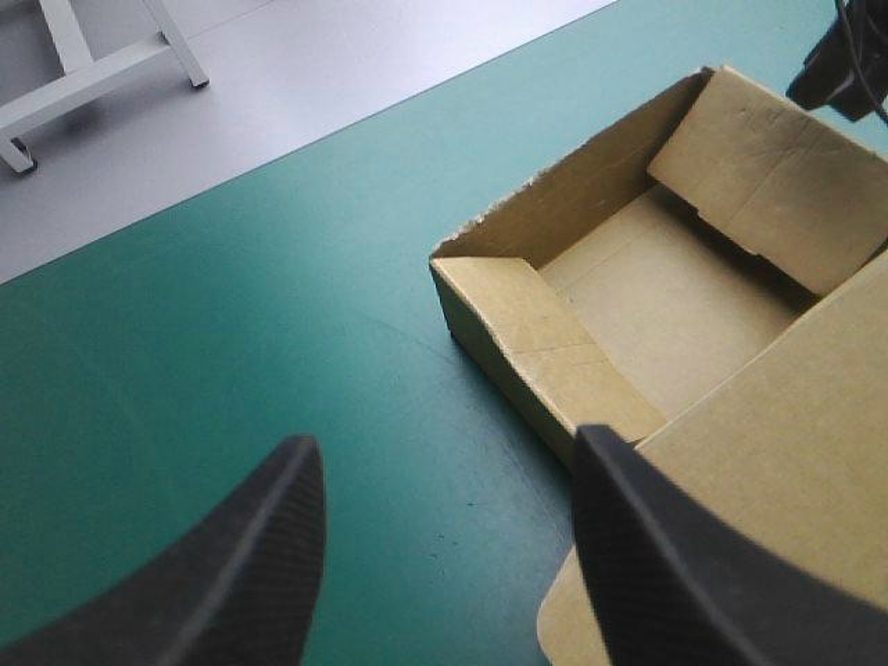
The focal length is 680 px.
Compared with the fingertips, the lid @ [777, 444] sits off to the side by 186 mm right.
The axial distance from the jaws to the lid @ [777, 444] is 224 mm.
